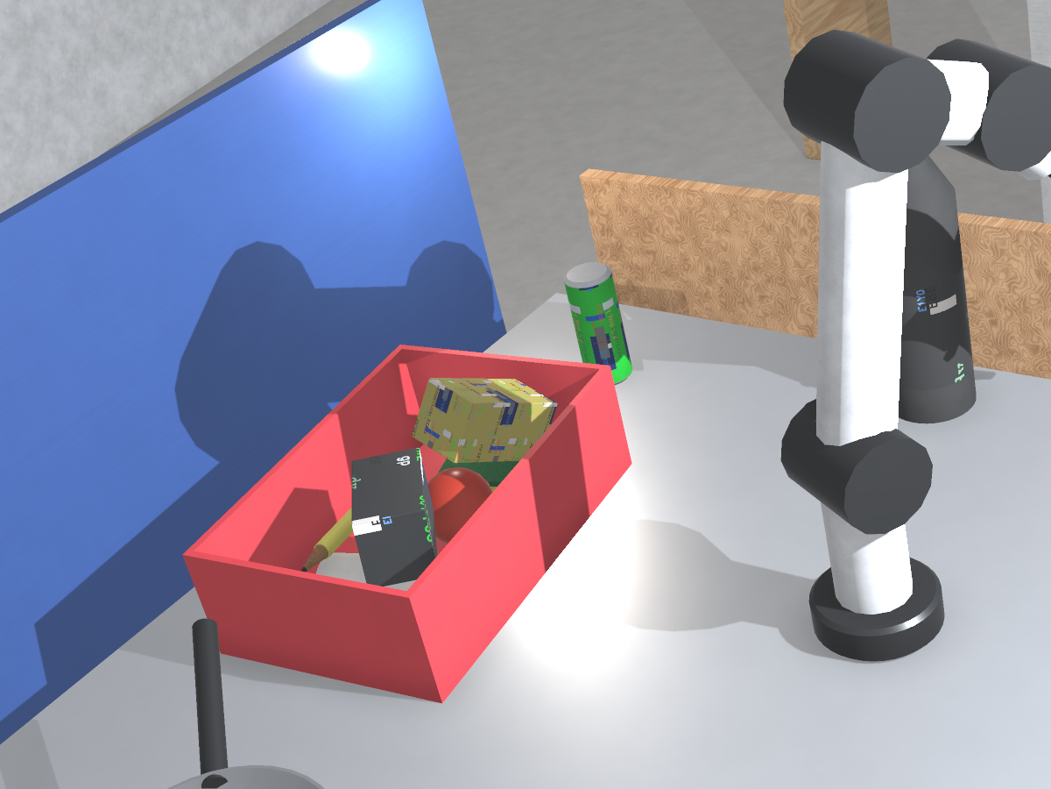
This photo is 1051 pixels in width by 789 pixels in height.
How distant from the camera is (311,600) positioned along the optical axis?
1605 millimetres

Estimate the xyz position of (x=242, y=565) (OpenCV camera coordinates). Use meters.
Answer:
(-0.258, 0.155, 1.631)

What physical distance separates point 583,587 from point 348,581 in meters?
0.243

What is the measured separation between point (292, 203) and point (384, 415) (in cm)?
28.0

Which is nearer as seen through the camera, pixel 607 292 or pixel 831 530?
pixel 831 530

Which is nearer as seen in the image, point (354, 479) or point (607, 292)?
point (354, 479)

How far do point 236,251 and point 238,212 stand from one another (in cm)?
4.2

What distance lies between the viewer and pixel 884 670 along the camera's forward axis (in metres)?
1.504

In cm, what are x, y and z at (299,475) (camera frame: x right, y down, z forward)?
(-22.6, 8.1, 179.3)

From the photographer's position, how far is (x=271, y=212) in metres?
1.984

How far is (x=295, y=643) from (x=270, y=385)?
1.476 feet

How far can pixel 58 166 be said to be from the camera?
5656mm

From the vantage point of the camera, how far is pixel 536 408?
1.797 meters

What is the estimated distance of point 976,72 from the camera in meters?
1.388

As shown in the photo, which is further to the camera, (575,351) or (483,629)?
(575,351)

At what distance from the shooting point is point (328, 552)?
67.33 inches

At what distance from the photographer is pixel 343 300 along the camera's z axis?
2094 mm
